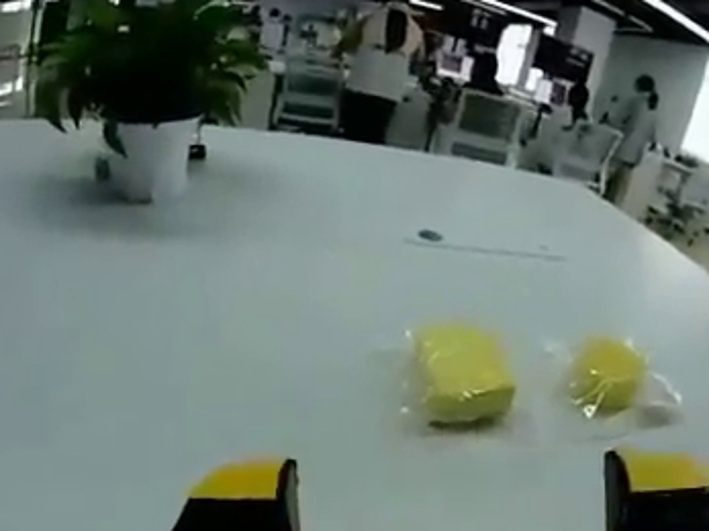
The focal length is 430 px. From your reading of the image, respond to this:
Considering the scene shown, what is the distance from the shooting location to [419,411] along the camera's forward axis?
350mm

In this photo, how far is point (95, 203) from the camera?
60.1 centimetres

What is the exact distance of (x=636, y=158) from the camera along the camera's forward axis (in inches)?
122.77

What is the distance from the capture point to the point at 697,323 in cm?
53.6

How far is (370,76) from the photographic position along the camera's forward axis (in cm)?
265.8

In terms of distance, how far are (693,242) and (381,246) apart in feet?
15.624

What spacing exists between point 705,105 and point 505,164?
3894 millimetres

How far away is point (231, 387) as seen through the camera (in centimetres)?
34.5

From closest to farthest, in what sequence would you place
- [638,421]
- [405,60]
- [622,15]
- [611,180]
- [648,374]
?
[638,421]
[648,374]
[405,60]
[611,180]
[622,15]

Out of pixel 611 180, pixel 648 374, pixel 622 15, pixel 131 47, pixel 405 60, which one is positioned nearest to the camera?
pixel 648 374

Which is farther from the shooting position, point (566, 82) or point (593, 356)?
point (566, 82)

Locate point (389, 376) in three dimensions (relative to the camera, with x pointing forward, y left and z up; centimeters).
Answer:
(38.3, -2.9, -10.1)

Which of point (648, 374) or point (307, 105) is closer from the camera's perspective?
point (648, 374)

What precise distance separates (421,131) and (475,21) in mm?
1072

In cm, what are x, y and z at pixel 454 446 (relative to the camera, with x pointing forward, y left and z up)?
(31.8, -7.5, -14.5)

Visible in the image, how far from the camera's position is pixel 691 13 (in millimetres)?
3313

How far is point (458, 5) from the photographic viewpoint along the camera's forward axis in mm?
2997

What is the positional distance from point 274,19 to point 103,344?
19.256 ft

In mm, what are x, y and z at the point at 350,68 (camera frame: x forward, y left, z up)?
(2692, 75, 1307)

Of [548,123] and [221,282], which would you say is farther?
[548,123]

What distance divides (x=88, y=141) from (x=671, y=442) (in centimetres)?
119.5

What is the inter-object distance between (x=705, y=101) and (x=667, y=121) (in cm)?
68.3

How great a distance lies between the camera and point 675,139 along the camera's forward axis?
14.490 feet
